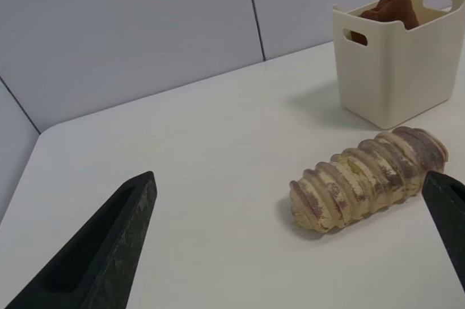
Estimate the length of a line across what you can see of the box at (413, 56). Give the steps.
Real size ≈ 13.2 cm
Edges: (335, 56), (459, 56)
Size in the image = 459 − 335 = 124 px
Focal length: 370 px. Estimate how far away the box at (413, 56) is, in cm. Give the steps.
Distance from the camera = focal length × real size ÷ size in the image = 370 × 13.2 ÷ 124 = 39.4 cm
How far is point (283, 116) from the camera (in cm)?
48.7
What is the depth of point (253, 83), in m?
0.582
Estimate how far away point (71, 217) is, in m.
0.422
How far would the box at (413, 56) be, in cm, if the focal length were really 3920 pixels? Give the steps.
Distance from the camera = focal length × real size ÷ size in the image = 3920 × 13.2 ÷ 124 = 417.3 cm
